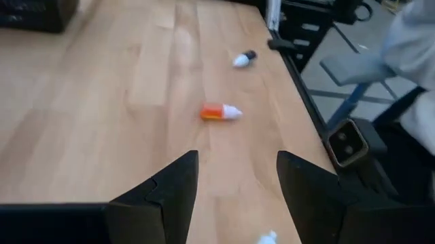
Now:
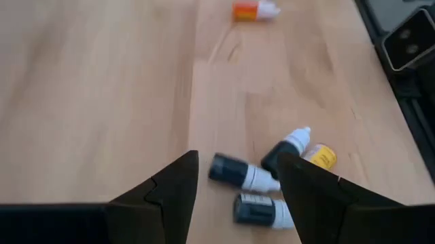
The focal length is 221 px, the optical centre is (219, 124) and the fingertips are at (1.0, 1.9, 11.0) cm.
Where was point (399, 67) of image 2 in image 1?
[342, 162]
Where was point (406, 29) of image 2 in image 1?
[342, 132]
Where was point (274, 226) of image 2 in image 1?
out of view
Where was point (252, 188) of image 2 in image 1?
out of view
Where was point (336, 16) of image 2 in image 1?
[289, 115]
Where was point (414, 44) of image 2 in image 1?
[350, 146]
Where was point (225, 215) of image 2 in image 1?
out of view
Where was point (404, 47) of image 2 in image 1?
[343, 147]
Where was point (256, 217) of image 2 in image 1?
out of view
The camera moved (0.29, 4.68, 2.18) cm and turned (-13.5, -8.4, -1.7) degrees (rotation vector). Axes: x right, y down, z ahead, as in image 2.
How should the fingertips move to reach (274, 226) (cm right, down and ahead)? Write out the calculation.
In image 1: out of view, so can't triangulate
Depth by eye ≈ 14.2 cm
Right of the camera = (x − centre x) × depth ÷ focal length = (274 − 219) × 14.2 ÷ 221 = 3.5 cm
Down from the camera = (y − centre y) × depth ÷ focal length = (226 − 124) × 14.2 ÷ 221 = 6.6 cm
Offset = (right, down, depth) − fingertips = (3.5, 6.6, 14.2) − (1.0, 1.9, 11.0) = (2.5, 4.7, 3.2) cm
Between the fingers? no
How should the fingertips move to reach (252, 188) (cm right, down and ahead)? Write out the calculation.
In image 1: out of view, so can't triangulate
Depth by eye ≈ 14.9 cm
Right of the camera = (x − centre x) × depth ÷ focal length = (252 − 219) × 14.9 ÷ 221 = 2.2 cm
Down from the camera = (y − centre y) × depth ÷ focal length = (188 − 124) × 14.9 ÷ 221 = 4.3 cm
Offset = (right, down, depth) − fingertips = (2.2, 4.3, 14.9) − (1.0, 1.9, 11.0) = (1.2, 2.4, 3.9) cm
Between the fingers? no
